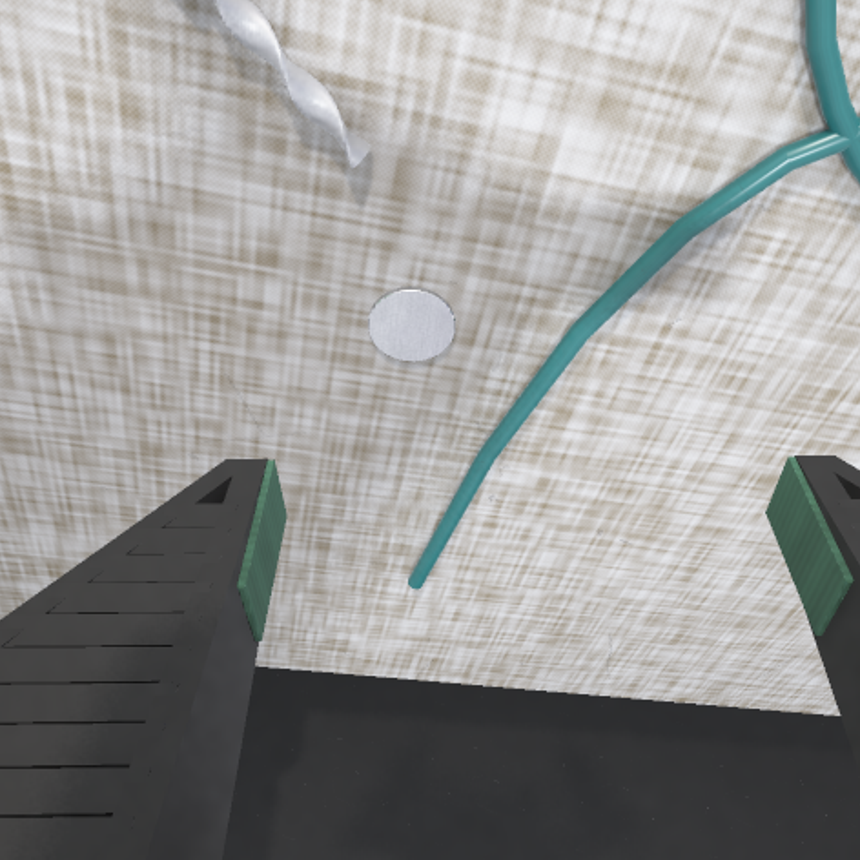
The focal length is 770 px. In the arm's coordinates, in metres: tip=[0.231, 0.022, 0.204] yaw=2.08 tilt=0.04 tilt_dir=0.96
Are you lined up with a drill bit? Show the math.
Drill bit: at (259, 39)
Spot straight below the gripper: (485, 135)
Gap right in the image ≈ -0.046 m
Gap up in the image ≈ 0.021 m
Image right, in the arm's axes = (cos(yaw), sin(yaw)) = (cos(2.08), sin(2.08)) = (-0.487, 0.873)
Image up, in the arm's axes = (-sin(yaw), cos(yaw)) = (-0.873, -0.487)
Move = gap right × image right + gap up × image up = -0.046 × (-0.487, 0.873) + 0.021 × (-0.873, -0.487) = (0.004, -0.050) m
Target = tip + move = (0.231, 0.022) + (0.004, -0.050) = (0.235, -0.028) m
Distance to move = √(0.004² + (-0.050)²) = 0.050 m
Lined up (within 0.02 m)? 0.050 ≥ 0.02, so no
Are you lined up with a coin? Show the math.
Coin: at (410, 323)
Spot straight below the gripper: (485, 135)
Gap right in the image ≈ -0.019 m
Gap up in the image ≈ -0.050 m
Image right, in the arm's axes = (cos(yaw), sin(yaw)) = (cos(2.08), sin(2.08)) = (-0.487, 0.873)
Image up, in the arm's axes = (-sin(yaw), cos(yaw)) = (-0.873, -0.487)
Move = gap right × image right + gap up × image up = -0.019 × (-0.487, 0.873) + (-0.050) × (-0.873, -0.487) = (0.053, 0.008) m
Target = tip + move = (0.231, 0.022) + (0.053, 0.008) = (0.284, 0.030) m
Distance to move = √(0.053² + 0.008²) = 0.054 m
Lined up (within 0.02 m)? 0.054 ≥ 0.02, so no
